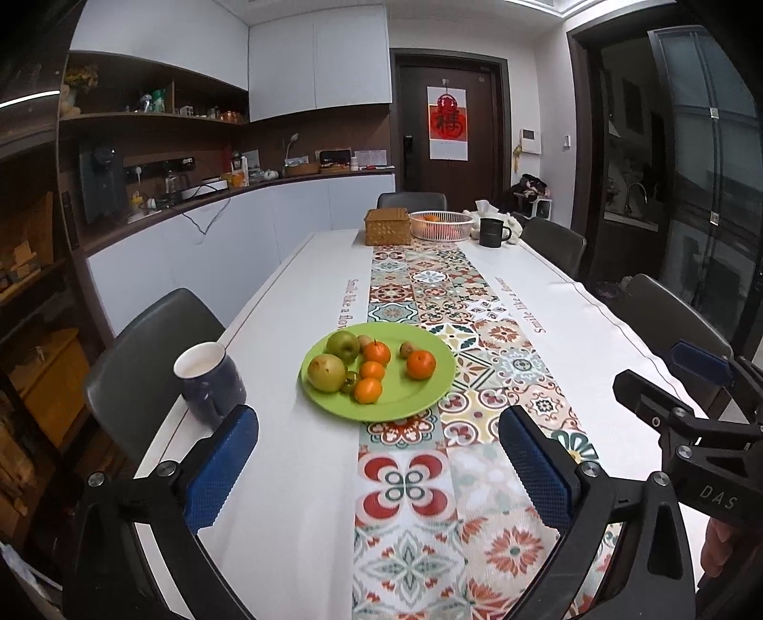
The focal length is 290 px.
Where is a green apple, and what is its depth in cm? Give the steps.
Pixel: (344, 345)
Endpoints: (329, 336), (357, 354)
Size in pixels = √((357 - 329)² + (354 - 336)²) = 33 px
Actual size ≈ 4.9 cm
Depth = focal length × actual size / size in pixels = 290 × 4.9 / 33 = 43.1 cm
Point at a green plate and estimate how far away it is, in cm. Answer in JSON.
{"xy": [415, 406], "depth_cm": 34.9}
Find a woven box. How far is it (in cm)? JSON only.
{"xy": [387, 227], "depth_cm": 98.1}
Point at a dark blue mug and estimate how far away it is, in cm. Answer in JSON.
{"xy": [210, 382], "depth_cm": 31.2}
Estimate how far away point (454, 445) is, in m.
0.313
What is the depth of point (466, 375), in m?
0.417
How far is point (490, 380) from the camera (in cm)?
40.4
